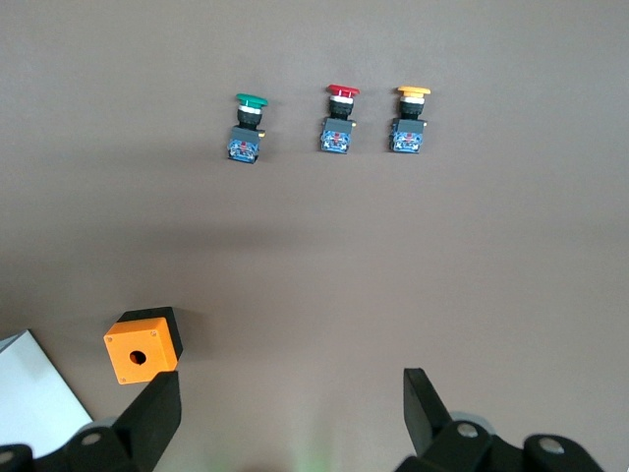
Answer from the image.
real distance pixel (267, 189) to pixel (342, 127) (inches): 5.0
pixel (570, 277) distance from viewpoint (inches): 22.2
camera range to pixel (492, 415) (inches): 25.2
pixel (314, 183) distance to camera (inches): 19.8
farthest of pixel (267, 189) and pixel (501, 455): pixel (267, 189)
